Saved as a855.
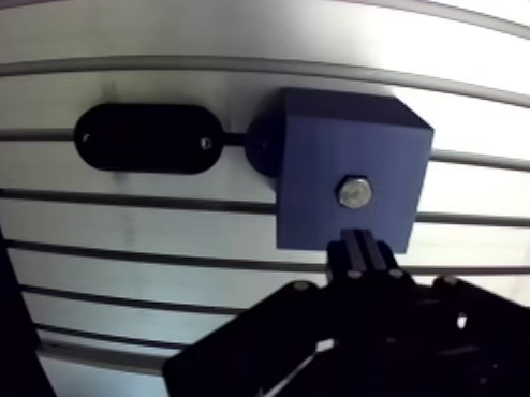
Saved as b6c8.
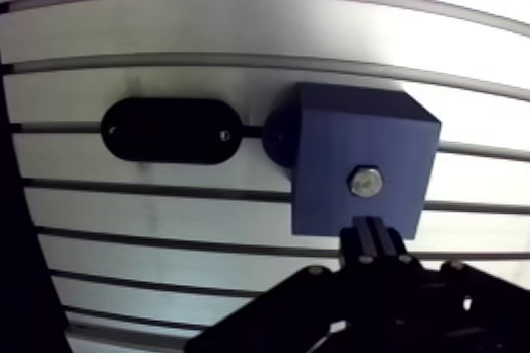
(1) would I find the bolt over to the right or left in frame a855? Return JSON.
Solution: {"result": "right"}
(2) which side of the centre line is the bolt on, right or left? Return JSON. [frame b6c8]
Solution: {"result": "right"}
